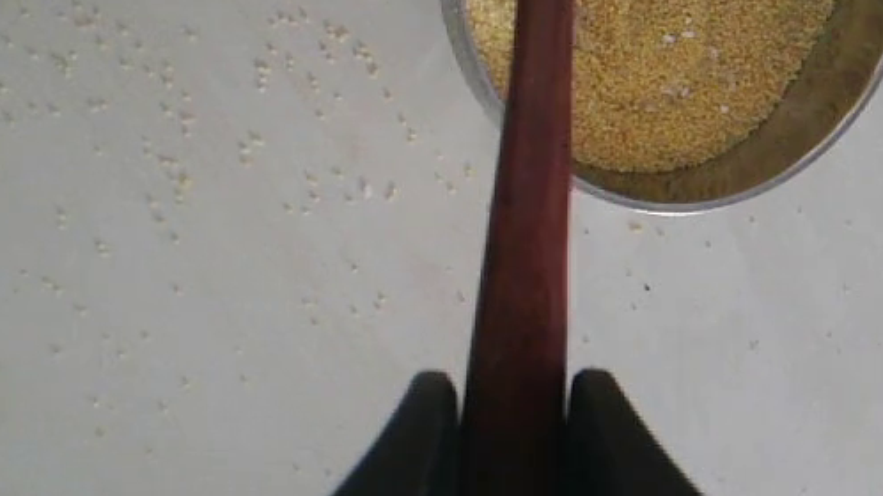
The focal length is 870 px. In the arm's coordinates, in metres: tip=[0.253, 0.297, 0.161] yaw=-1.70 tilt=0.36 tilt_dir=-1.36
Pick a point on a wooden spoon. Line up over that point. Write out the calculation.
Wooden spoon: at (523, 259)
Spot straight below the gripper: (512, 435)
Offset right in the picture ≈ 0.000 m
Offset up in the picture ≈ 0.026 m
Picture right, in the arm's axes = (cos(yaw), sin(yaw)) = (cos(-1.70), sin(-1.70)) = (-0.129, -0.992)
Picture up, in the arm's axes = (-sin(yaw), cos(yaw)) = (0.992, -0.129)
Move = offset right · picture right + offset up · picture up = 0.000 · (-0.129, -0.992) + 0.026 · (0.992, -0.129) = (0.026, -0.003) m
Goal = tip + move = (0.253, 0.297) + (0.026, -0.003) = (0.279, 0.294) m
Distance to move = √(0.026² + (-0.003)²) = 0.026 m
Lined up already (within 0.02 m)? 0.026 ≥ 0.02, so no
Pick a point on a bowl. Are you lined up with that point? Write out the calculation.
Bowl: at (878, 36)
Spot straight below the gripper: (512, 435)
Offset right in the picture ≈ 0.150 m
Offset up in the picture ≈ 0.049 m
Picture right, in the arm's axes = (cos(yaw), sin(yaw)) = (cos(-1.70), sin(-1.70)) = (-0.129, -0.992)
Picture up, in the arm's axes = (-sin(yaw), cos(yaw)) = (0.992, -0.129)
Move = offset right · picture right + offset up · picture up = 0.150 · (-0.129, -0.992) + 0.049 · (0.992, -0.129) = (0.029, -0.155) m
Goal = tip + move = (0.253, 0.297) + (0.029, -0.155) = (0.282, 0.142) m
Distance to move = √(0.029² + (-0.155)²) = 0.158 m
Lined up (within 0.02 m)? 0.158 ≥ 0.02, so no
